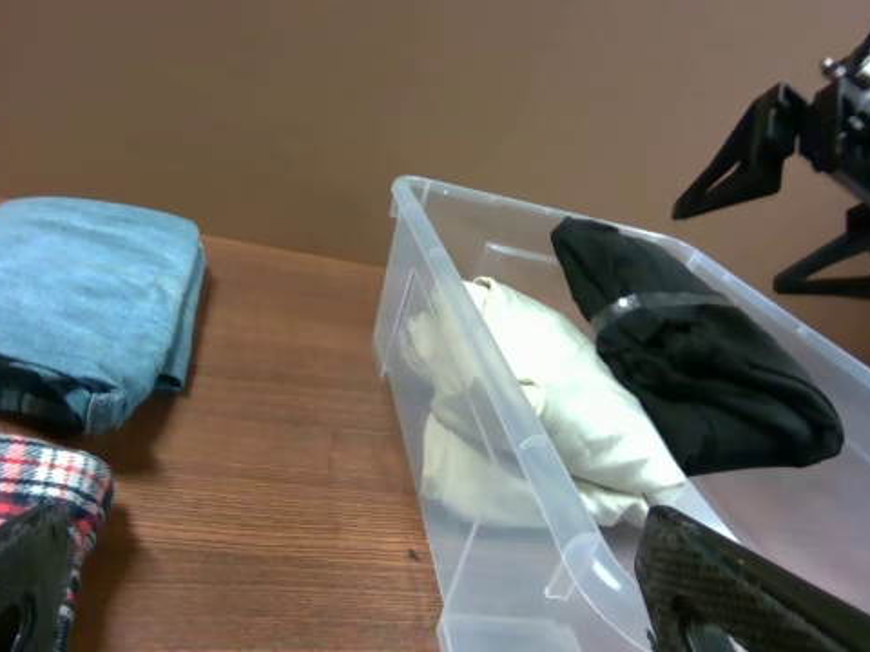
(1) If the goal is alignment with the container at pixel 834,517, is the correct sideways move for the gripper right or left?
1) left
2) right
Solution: 2
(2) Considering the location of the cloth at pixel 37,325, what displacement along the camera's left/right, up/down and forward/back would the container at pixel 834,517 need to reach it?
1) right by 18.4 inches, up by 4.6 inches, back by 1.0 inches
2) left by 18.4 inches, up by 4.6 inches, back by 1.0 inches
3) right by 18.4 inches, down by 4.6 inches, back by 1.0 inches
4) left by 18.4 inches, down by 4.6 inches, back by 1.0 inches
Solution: 2
